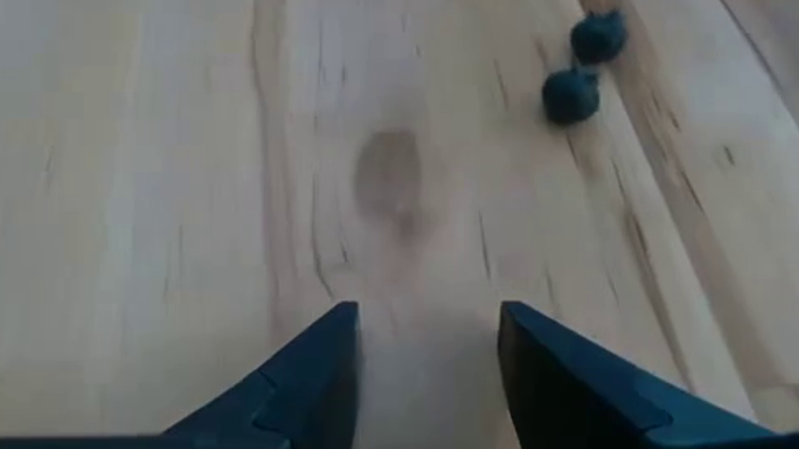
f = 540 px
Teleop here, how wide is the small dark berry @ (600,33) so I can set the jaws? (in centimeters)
1.4 cm
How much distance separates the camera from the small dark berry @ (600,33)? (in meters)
0.142 m
